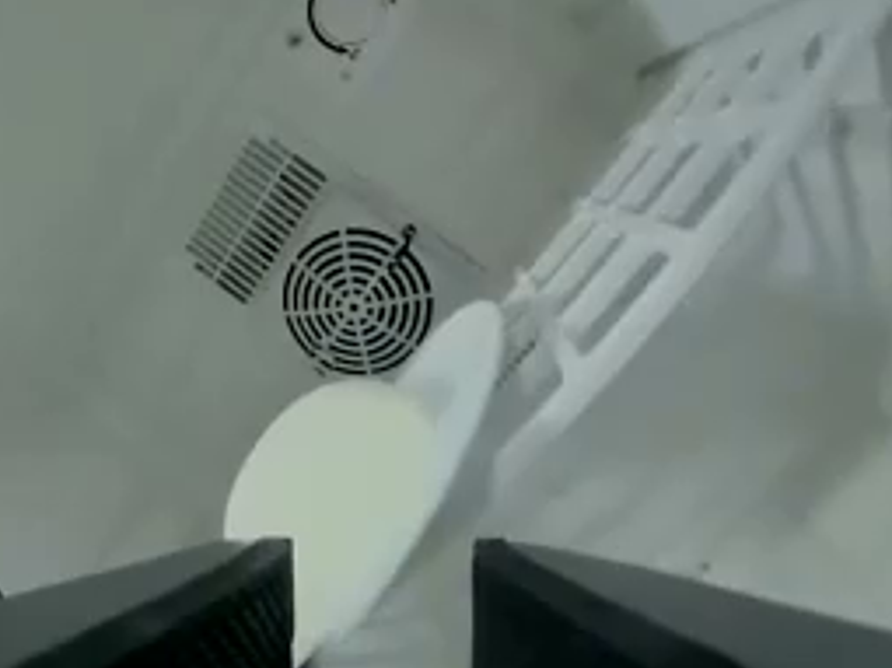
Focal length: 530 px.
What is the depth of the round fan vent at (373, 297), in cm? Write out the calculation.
Physical size ~ 8.1 cm
Edges: (289, 323), (430, 280)
Size in the image = sqrt((430 - 289)**2 + (323 - 280)**2) = 147 px
Distance = focal length * physical size / size in the image = 530 * 8.1 / 147 = 29.2 cm
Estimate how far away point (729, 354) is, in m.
0.241
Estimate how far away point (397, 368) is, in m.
0.286
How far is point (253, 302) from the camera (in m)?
0.293
